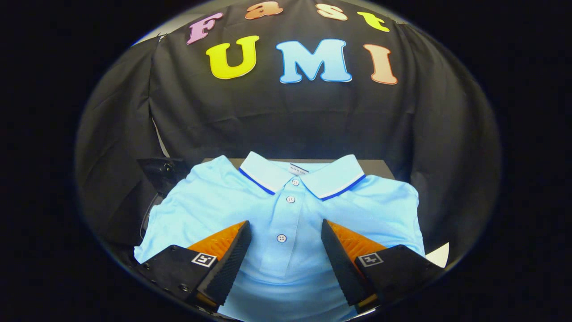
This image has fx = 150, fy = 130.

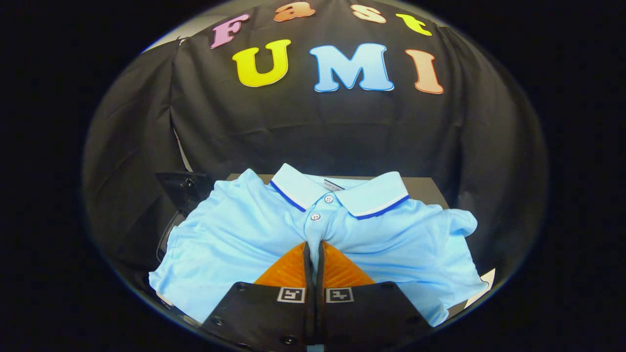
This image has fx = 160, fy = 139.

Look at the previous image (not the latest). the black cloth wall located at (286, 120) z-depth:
75.6 cm
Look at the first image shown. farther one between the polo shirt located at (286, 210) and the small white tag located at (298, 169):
The small white tag
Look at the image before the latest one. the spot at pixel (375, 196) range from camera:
15.3 cm
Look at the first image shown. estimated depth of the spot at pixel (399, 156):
72.4 cm
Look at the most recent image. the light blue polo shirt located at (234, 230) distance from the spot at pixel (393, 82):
78.6 cm
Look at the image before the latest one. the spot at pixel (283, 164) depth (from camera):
22.1 cm
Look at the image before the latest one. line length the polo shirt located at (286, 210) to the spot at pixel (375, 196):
10.8 cm
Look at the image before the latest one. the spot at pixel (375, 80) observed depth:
50.7 cm
